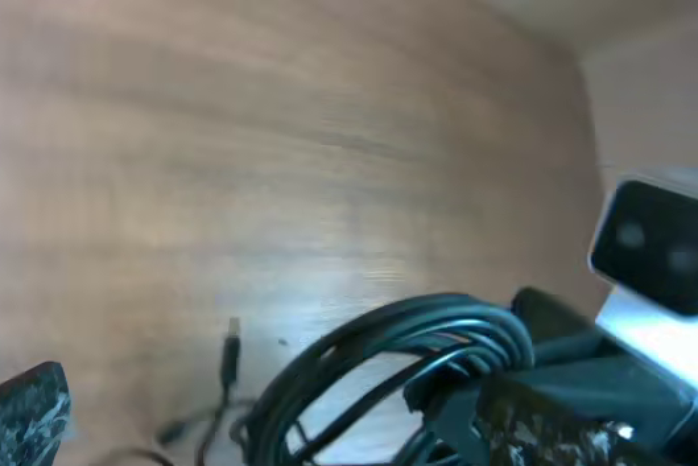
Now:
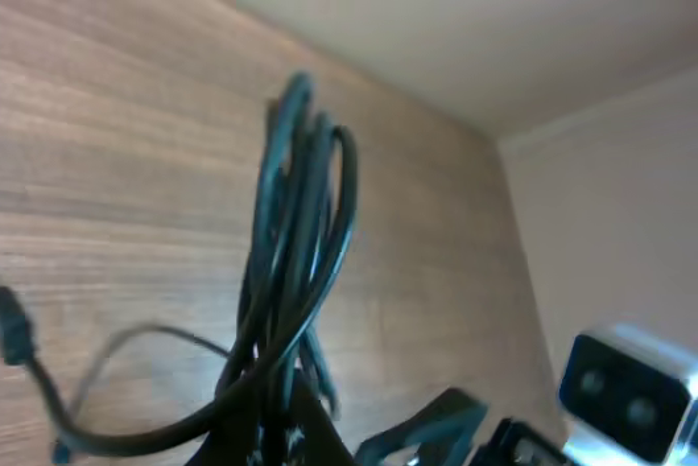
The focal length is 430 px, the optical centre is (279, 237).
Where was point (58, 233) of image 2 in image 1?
[109, 118]
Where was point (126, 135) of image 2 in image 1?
[170, 31]
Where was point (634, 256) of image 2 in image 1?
out of view
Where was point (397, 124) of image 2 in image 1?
[460, 35]
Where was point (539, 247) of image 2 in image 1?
[620, 177]
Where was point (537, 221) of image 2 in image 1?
[621, 148]
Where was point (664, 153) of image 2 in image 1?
out of view
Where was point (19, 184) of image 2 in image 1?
[72, 71]
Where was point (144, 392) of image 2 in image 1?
[187, 269]
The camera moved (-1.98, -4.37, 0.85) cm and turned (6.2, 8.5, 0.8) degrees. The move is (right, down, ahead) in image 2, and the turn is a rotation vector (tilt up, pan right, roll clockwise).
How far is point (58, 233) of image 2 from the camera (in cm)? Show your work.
Same point in image 1: (109, 118)
Lens distortion: small
Without the rotation = (109, 118) rotated by (-6.2, -8.5, -0.8) degrees = (34, 163)
Parallax in y = 163 - 233 = -70 px
Pixels from centre = 163 - 237 = -74 px
Depth = (focal length * move down - pixels from centre * move ahead) / parallax = (430 * (-4.37) - (-74) * 0.85) / (-70) = (-1879.1 - (-62.9)) / (-70) = -1816.2 / (-70) = 25.9 cm
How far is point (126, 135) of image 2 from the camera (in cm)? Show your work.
Same point in image 1: (170, 31)
Lens distortion: small
Without the rotation = (170, 31) rotated by (-6.2, -8.5, -0.8) degrees = (103, 79)
Parallax in y = 79 - 135 = -56 px
Pixels from centre = 79 - 237 = -158 px
Depth = (focal length * move down - pixels from centre * move ahead) / parallax = (430 * (-4.37) - (-158) * 0.85) / (-56) = (-1879.1 - (-134.3)) / (-56) = -1744.8 / (-56) = 31.2 cm
